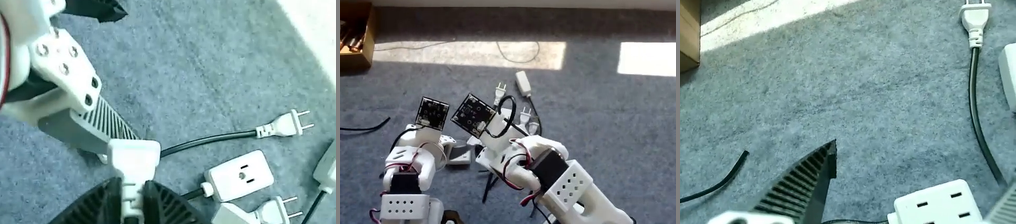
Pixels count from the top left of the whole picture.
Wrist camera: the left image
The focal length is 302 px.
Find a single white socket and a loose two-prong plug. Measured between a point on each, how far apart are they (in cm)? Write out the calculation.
Single white socket: at (236, 175), depth ≈ 24.5 cm
Loose two-prong plug: at (280, 127), depth ≈ 27.3 cm
Gap across the image ≈ 6.2 cm
Depth gap = 27.3 - 24.5 = 2.8 cm
Straight-line distance = √(gap across the image² + depth gap²) = √(6.2² + 2.8²) = 6.8 cm
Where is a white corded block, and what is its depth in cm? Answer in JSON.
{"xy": [133, 163], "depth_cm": 12.9}
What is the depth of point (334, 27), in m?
0.321
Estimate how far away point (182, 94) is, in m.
0.276
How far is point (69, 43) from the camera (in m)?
0.125
